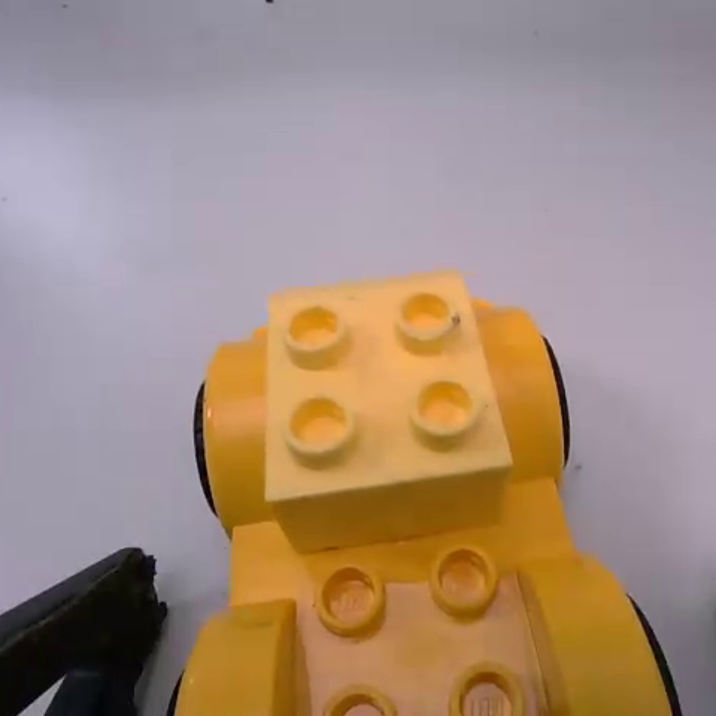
Q: to get to the yellow brick near x=385, y=439, which way does the gripper go and how far on each axis
A: Left 7 mm, up 29 mm and back 3 mm.
